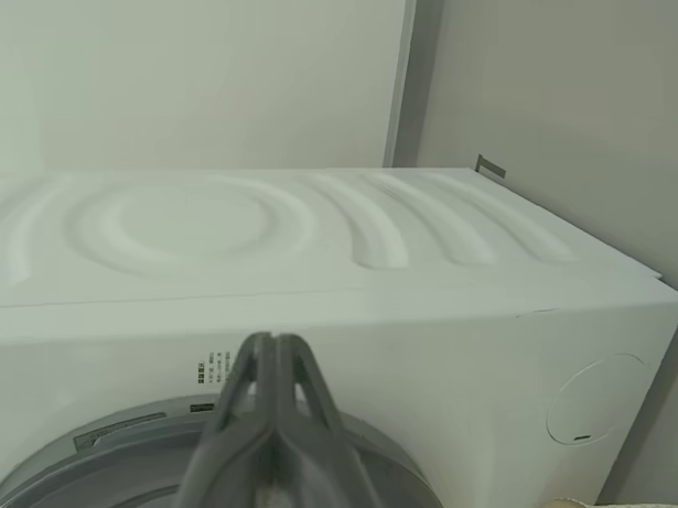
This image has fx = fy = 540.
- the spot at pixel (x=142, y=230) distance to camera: 54.0 cm
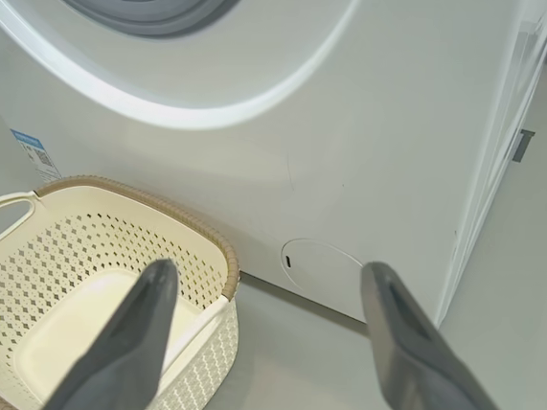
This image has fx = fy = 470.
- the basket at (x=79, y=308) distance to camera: 57.5 cm
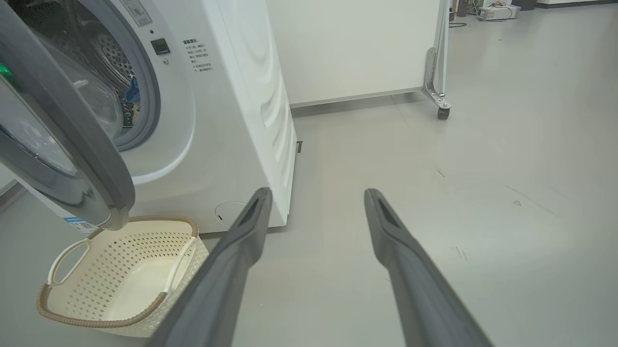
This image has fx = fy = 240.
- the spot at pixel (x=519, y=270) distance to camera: 47.1 cm
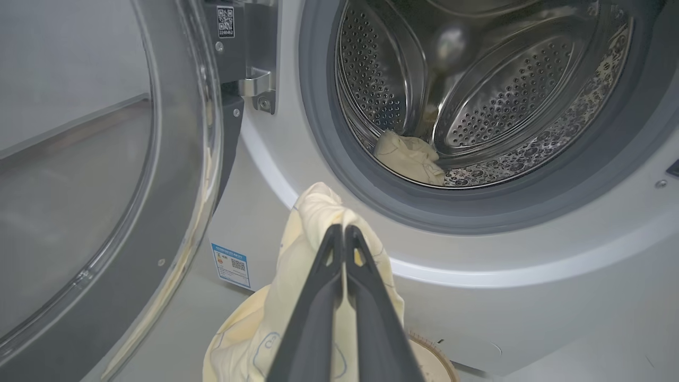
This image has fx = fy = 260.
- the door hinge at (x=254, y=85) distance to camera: 23.0 cm
